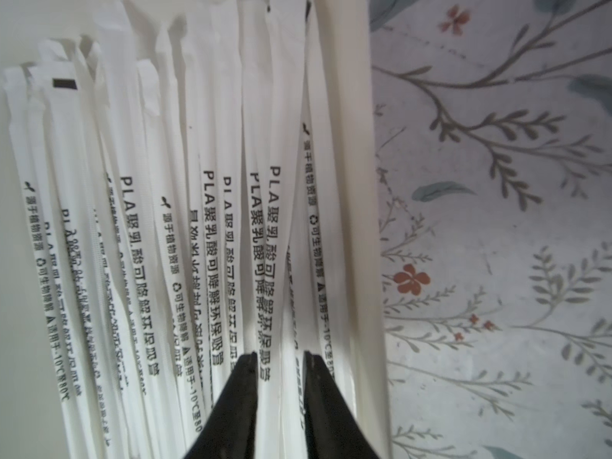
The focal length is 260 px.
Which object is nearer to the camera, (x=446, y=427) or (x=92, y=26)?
(x=92, y=26)

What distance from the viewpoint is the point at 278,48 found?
0.363ft

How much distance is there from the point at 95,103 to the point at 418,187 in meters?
0.16

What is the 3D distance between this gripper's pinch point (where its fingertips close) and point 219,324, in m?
0.05

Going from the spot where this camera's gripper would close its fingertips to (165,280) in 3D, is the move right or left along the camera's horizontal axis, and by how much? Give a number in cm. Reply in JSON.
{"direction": "left", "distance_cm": 6.2}

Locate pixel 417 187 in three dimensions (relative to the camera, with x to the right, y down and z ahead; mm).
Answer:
(49, -18, 120)

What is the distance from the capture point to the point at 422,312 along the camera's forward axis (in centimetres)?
12.7

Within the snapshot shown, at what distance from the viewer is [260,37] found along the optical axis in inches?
4.25

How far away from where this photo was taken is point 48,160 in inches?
4.62

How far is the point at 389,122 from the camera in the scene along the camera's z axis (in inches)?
4.63

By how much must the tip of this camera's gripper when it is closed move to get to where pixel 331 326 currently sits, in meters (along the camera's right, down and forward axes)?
(0.022, -0.004, 0.037)

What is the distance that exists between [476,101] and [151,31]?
0.464ft

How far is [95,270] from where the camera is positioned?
127mm

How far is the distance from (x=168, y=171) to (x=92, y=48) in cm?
6.2

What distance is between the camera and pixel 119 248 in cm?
12.4

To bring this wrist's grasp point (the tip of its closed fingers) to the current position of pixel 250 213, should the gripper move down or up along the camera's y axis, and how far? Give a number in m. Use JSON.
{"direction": "up", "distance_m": 0.057}

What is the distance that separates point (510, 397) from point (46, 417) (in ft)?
0.76

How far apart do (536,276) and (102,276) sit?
0.682 feet

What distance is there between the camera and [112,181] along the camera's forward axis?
0.12 metres

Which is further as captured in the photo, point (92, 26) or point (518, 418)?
point (518, 418)

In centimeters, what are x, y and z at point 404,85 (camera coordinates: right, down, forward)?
(4.1, -5.8, 11.5)

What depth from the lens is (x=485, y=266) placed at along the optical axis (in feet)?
0.40

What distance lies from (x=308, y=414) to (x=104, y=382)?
0.12m

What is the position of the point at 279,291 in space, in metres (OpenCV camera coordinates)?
(-0.014, 0.028, 0.128)
